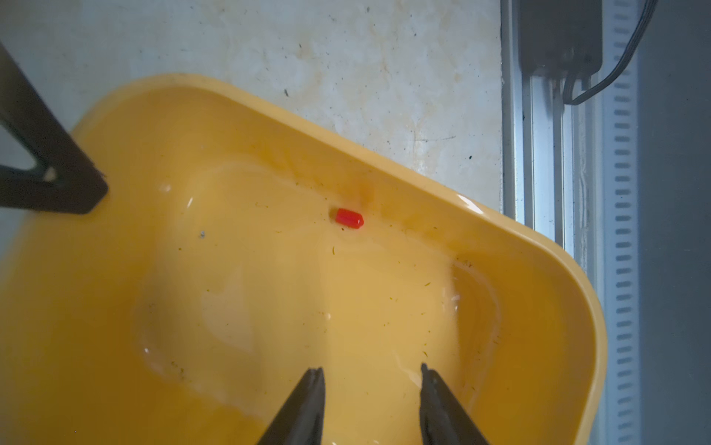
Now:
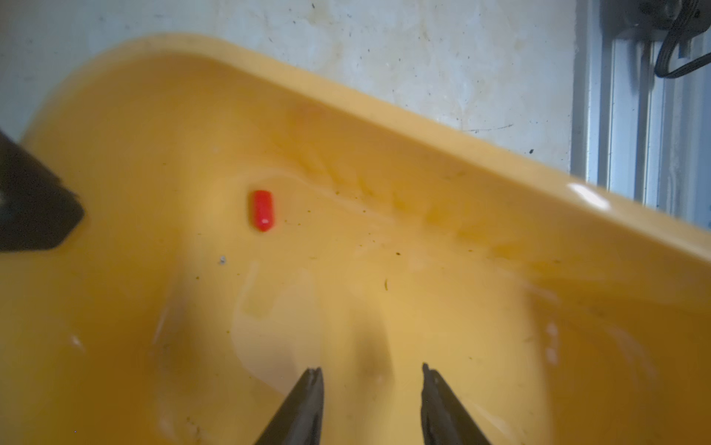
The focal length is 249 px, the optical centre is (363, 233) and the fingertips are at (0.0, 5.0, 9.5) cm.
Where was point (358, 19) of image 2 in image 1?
[334, 56]
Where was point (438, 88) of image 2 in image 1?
[395, 108]
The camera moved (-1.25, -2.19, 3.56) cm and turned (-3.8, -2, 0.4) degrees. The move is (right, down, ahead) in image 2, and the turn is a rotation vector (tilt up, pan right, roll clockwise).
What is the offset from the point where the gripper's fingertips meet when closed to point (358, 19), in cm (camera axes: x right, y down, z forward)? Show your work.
In image 1: (334, 56)
Lens distortion: small
Corrected for the turn = (334, 56) rotated by (3.8, 2, -0.4) degrees = (340, 31)
Shift in x = 340 − 358 = -18 px
Pixels from centre = 340 − 363 = -23 px
Depth = (focal length × move right − pixels from centre × move ahead) ÷ shift = (249 × (-1.25) − (-23) × 3.56) ÷ (-18) = (-311.25 − (-81.88)) ÷ (-18) = -229.37 ÷ (-18) = 12.7 cm
Right of the camera ≈ -0.3 cm
Down from the camera ≈ -10.3 cm
From the fingertips = (right, down, depth) − fingertips = (-0.3, -10.3, 12.7) − (0.0, 5.0, 9.5) = (-0.3, -15.3, 3.2) cm
Between the fingers? no
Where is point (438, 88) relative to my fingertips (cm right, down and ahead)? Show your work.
In image 1: (395, 108)
Lens distortion: small
Corrected for the turn = (395, 108) rotated by (3.8, 2, -0.4) degrees = (404, 86)
Shift in x = 404 − 438 = -34 px
Pixels from centre = 404 − 363 = 41 px
Depth = (focal length × move right − pixels from centre × move ahead) ÷ shift = (249 × (-1.25) − 41 × 3.56) ÷ (-34) = (-311.25 − 145.96) ÷ (-34) = -457.21 ÷ (-34) = 13.4 cm
Right of the camera ≈ 4.0 cm
Down from the camera ≈ -7.3 cm
From the fingertips = (right, down, depth) − fingertips = (4.0, -7.3, 13.4) − (0.0, 5.0, 9.5) = (4.0, -12.3, 3.9) cm
Between the fingers? no
